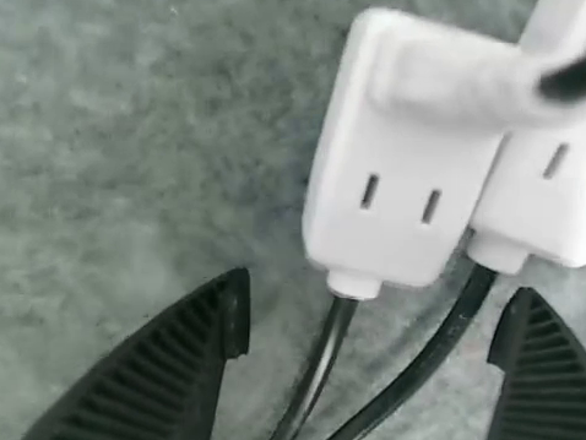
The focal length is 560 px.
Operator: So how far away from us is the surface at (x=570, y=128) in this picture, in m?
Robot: Maybe 0.10 metres.
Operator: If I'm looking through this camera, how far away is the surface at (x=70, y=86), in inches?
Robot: Maybe 4 inches.
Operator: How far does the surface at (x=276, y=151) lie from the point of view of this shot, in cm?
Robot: Depth: 12 centimetres.
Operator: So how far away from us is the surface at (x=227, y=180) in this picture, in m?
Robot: Roughly 0.12 metres from the viewpoint.
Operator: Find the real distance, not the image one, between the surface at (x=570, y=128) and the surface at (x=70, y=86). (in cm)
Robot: About 10 centimetres apart.
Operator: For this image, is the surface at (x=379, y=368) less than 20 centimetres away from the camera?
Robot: yes
